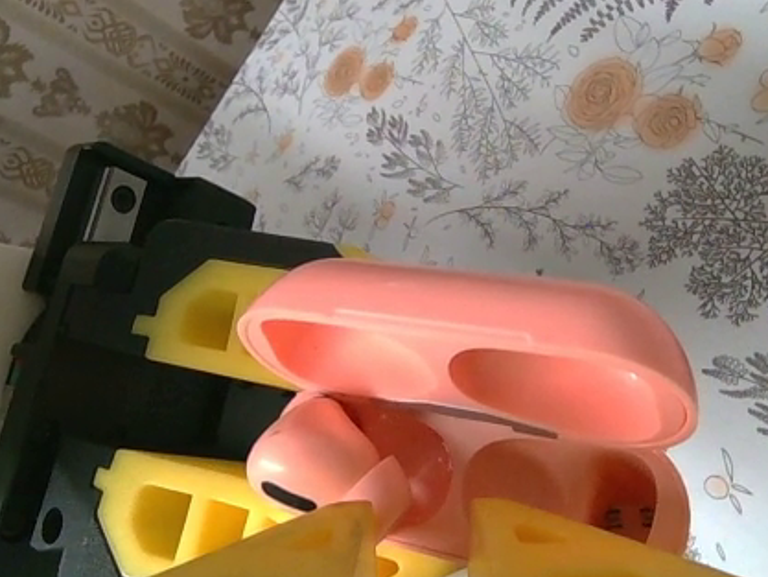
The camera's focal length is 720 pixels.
- Can you tell me if the charging case at (501, 378) is right or left of the earbud at (328, 461) in this shot?
- right
- To narrow the gap to the charging case at (501, 378), which vertical direction should the gripper move in the picture?
- up
